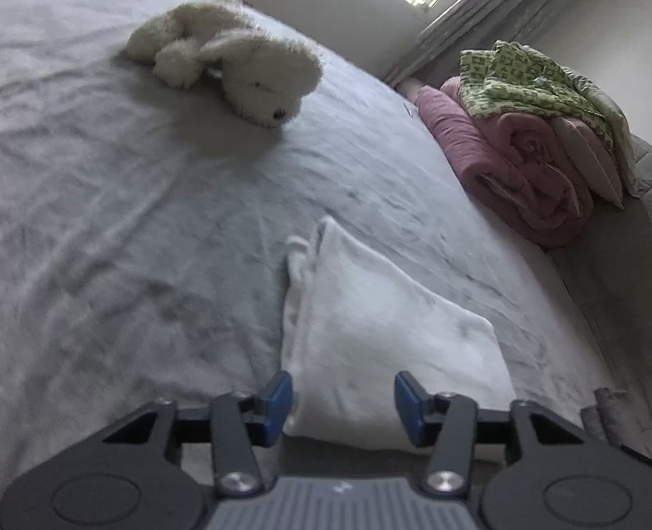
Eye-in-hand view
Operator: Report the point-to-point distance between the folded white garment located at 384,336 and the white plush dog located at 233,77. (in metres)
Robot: 0.358m.
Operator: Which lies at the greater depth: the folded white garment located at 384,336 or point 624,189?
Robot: Point 624,189.
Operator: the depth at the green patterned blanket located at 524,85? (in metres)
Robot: 0.887m.
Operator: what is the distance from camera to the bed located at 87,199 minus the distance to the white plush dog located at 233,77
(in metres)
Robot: -0.183m.
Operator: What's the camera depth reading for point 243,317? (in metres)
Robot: 0.225m.
